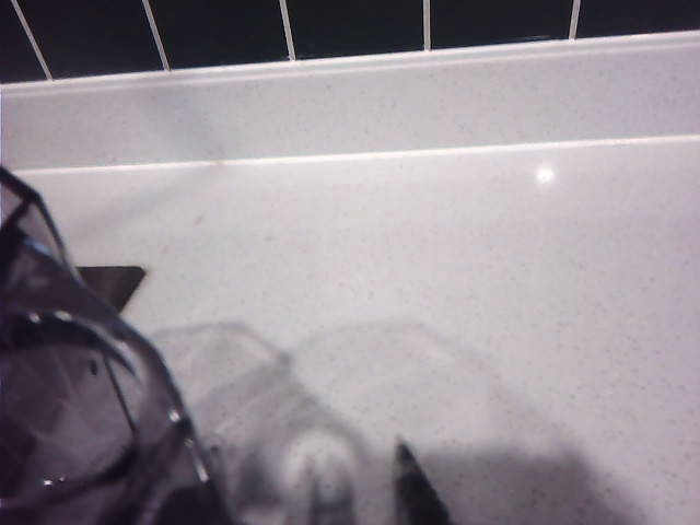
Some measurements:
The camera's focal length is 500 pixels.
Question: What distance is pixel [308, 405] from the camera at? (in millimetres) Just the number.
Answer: 167

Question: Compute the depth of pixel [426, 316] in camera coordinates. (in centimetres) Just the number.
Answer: 19.5

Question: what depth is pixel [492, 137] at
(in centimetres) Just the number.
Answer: 29.3

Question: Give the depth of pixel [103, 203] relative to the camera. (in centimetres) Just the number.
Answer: 29.3

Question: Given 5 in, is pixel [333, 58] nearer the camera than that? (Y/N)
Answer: N.

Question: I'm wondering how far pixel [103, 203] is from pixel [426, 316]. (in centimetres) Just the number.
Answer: 20.9

